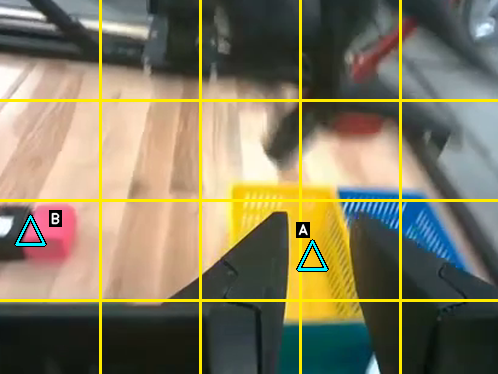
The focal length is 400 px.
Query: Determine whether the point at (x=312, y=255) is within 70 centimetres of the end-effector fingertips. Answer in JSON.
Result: {"result": true}
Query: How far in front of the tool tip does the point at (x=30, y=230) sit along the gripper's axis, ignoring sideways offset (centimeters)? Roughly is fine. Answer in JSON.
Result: {"result_cm": 20}
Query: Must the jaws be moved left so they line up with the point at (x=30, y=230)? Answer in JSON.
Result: {"result": true}
